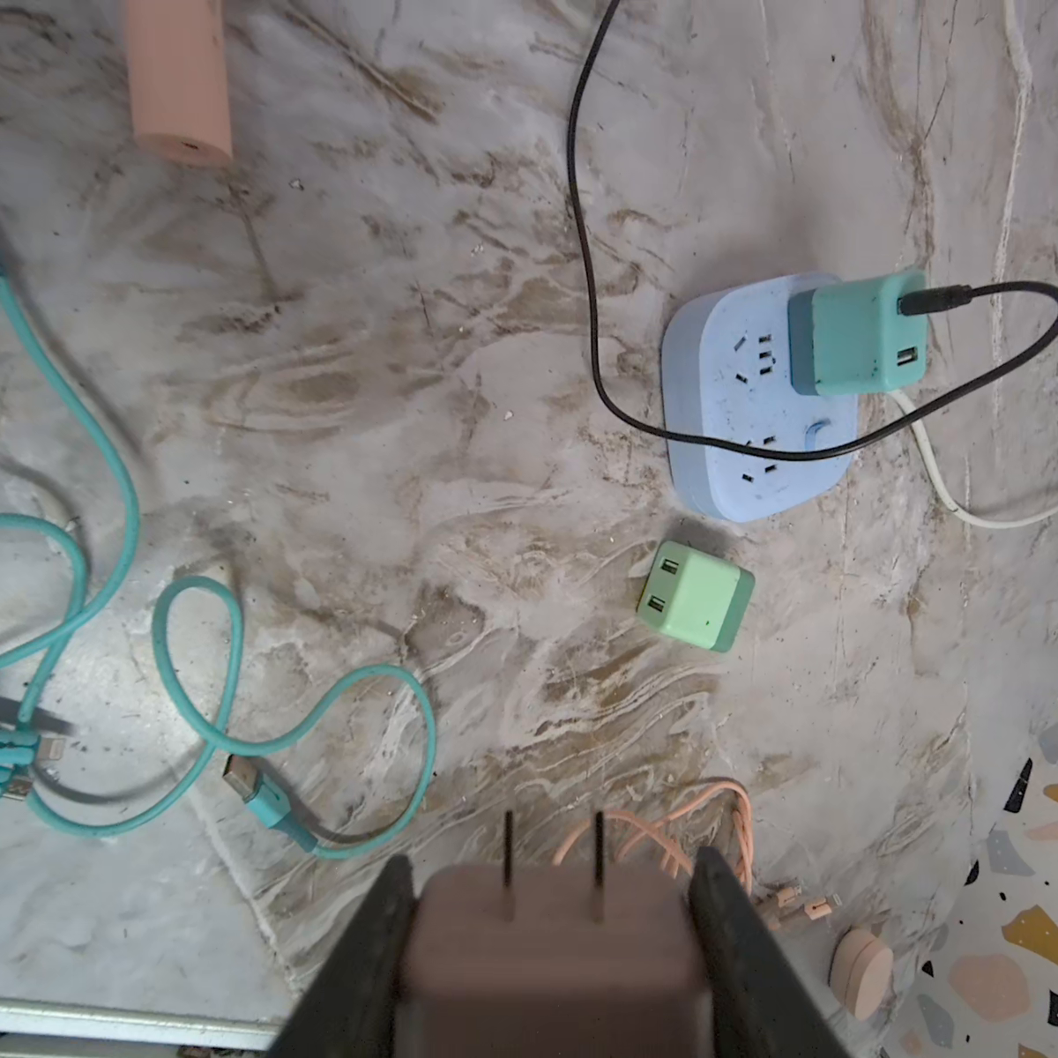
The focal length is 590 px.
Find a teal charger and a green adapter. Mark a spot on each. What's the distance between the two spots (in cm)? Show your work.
Teal charger: at (859, 346), depth ≈ 23.2 cm
Green adapter: at (694, 600), depth ≈ 27.7 cm
Offset in the image plane ≈ 11.0 cm
Depth offset = 27.7 - 23.2 = 4.5 cm
Distance = √(offset in the image plane² + depth offset²) = √(11.0² + 4.5²) = 11.9 cm
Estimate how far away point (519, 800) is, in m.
0.29
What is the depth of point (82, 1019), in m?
0.22
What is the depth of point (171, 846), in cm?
22.2
